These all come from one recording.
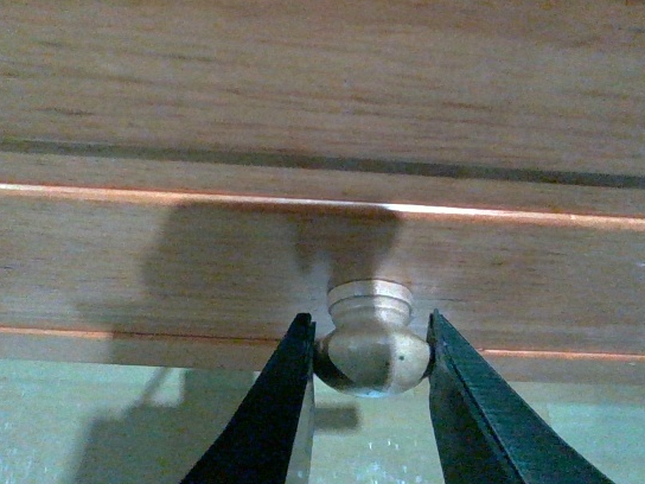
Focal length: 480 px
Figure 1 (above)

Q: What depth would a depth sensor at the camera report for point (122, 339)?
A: Approx. 0.138 m
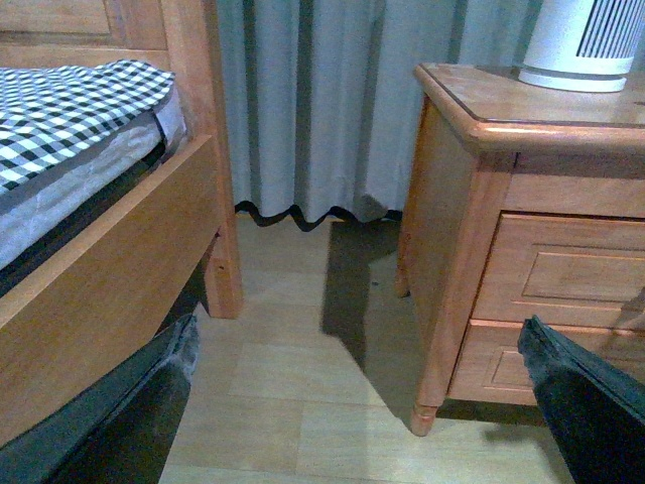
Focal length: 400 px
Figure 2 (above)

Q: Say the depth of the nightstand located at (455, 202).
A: Approx. 0.450 m
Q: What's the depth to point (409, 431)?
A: Approx. 0.634 m
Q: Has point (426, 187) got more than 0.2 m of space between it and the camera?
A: Yes
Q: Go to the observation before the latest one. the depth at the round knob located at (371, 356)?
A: Approx. 0.086 m
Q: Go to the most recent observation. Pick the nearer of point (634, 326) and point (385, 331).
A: Point (634, 326)
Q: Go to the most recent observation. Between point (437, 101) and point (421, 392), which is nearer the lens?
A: Point (437, 101)
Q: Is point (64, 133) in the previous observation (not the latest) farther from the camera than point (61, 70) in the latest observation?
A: No
